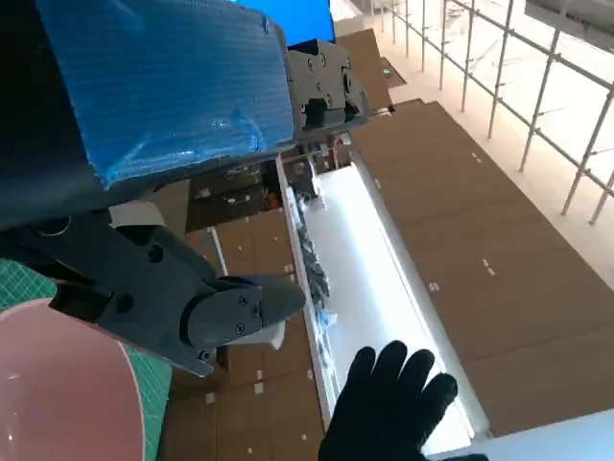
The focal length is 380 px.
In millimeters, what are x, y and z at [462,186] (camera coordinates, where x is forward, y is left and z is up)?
(2777, -1163, 340)

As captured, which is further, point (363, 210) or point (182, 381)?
point (363, 210)

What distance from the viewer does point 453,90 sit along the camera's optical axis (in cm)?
421.4

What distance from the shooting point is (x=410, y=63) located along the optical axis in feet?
16.019

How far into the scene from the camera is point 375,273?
268.1 cm

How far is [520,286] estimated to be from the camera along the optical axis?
2103mm

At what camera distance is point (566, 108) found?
293.9 cm

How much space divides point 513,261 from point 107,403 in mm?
2363

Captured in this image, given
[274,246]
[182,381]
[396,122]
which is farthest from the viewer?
[396,122]

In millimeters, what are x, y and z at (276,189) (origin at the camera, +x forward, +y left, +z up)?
(3160, 243, 360)

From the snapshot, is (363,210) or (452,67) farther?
(452,67)

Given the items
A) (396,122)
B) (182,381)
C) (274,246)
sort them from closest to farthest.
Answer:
(182,381) → (274,246) → (396,122)

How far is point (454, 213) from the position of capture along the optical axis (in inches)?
102.91

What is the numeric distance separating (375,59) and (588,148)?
7.656 feet

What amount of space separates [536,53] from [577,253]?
191.7 centimetres

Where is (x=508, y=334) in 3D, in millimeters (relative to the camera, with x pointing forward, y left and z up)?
(1930, -1050, -527)

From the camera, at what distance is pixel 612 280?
2.337 meters

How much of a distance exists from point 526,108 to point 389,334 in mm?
2465

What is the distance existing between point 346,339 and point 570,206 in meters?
1.969

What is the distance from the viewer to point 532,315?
6.452ft

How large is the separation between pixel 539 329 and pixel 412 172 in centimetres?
153.3

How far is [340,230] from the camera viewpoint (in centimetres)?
307.1
